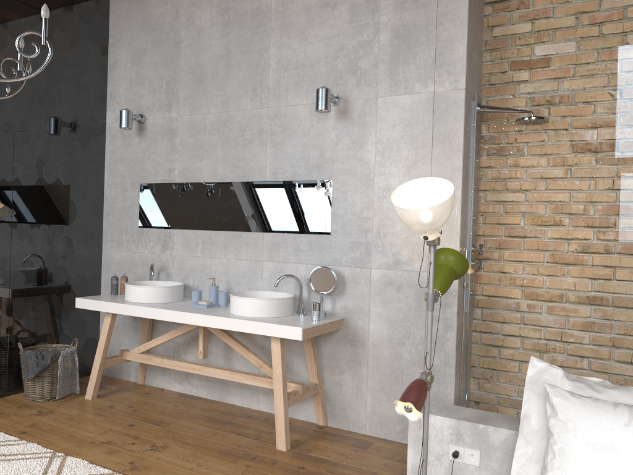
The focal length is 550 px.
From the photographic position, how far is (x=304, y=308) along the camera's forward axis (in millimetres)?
3680

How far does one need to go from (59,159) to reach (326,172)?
2.28 meters

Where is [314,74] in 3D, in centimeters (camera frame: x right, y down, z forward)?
(-2, -114, 385)

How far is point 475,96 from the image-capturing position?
2.68m

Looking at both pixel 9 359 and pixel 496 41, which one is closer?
pixel 496 41

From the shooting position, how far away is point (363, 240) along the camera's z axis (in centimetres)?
366

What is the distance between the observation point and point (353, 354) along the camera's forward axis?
3684mm

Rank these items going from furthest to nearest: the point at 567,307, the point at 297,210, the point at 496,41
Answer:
1. the point at 297,210
2. the point at 496,41
3. the point at 567,307

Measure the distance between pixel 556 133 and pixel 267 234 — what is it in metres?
2.15

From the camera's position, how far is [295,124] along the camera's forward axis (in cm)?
392

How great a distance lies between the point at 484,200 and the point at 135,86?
3.32 metres

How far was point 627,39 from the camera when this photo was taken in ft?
7.78

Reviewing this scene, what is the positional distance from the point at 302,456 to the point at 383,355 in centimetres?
81

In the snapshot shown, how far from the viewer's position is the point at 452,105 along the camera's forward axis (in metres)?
2.74

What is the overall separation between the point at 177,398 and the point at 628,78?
11.9 feet

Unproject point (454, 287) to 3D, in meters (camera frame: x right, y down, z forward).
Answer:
(0.68, 0.25, 2.72)

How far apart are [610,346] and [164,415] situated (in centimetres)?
289

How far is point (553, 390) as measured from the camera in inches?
82.1

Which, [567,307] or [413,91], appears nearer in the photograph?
[567,307]

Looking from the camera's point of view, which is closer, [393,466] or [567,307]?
[567,307]

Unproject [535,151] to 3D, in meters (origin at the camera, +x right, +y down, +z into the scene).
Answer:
(1.02, -0.40, 2.55)

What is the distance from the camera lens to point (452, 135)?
2734 mm

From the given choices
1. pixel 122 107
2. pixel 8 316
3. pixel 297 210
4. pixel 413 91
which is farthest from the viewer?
pixel 122 107
